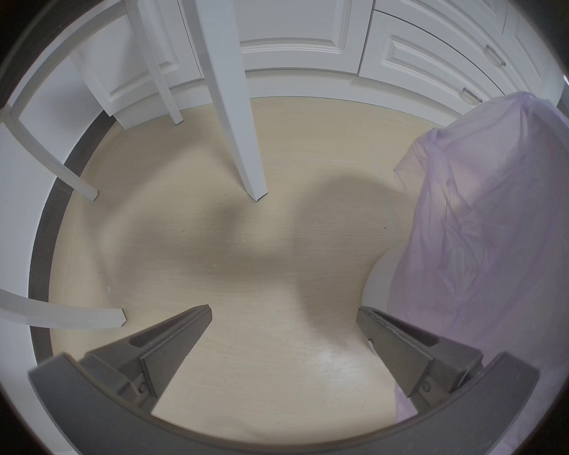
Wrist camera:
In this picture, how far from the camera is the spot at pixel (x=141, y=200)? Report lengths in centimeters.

About 26.2 cm

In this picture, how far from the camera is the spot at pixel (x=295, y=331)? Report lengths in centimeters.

About 18.3 cm

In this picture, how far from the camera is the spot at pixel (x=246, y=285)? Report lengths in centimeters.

About 20.5 cm

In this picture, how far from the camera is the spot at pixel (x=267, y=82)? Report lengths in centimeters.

About 33.7 cm

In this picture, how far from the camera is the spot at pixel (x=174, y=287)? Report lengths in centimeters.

About 20.3 cm

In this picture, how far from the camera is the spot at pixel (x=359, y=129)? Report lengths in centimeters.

About 32.4 cm

